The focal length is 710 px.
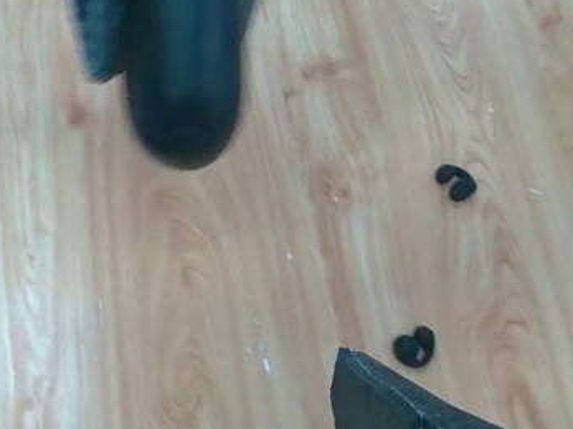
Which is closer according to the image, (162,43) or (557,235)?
(162,43)

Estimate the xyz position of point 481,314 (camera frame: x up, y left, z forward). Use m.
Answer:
(-0.062, -0.117, 0.454)

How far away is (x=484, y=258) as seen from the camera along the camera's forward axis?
1.546ft

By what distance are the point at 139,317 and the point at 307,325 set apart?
0.10m

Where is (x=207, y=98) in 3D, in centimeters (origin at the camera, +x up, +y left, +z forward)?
(2.4, 1.7, 14.7)

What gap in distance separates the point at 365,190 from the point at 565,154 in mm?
145

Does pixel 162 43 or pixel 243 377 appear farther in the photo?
pixel 243 377

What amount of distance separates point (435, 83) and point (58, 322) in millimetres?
304

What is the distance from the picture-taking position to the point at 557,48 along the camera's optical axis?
0.56 m

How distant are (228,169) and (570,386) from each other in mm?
245

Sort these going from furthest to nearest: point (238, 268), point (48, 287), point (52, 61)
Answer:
1. point (52, 61)
2. point (238, 268)
3. point (48, 287)

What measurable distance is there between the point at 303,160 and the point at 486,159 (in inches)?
4.90

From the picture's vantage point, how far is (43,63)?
1.509 ft

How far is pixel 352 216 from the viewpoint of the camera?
463 mm

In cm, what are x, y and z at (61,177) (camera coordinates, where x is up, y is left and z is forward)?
(2.4, 14.0, 43.0)

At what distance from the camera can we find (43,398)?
14.66 inches

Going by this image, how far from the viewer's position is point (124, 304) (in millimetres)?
405

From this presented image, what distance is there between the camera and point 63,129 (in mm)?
443

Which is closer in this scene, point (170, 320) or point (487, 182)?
point (170, 320)

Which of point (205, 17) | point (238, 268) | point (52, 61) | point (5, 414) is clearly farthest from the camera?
point (52, 61)

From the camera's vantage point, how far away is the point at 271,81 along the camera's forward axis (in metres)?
0.49

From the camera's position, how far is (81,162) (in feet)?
1.43

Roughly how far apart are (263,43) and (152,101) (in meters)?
0.37
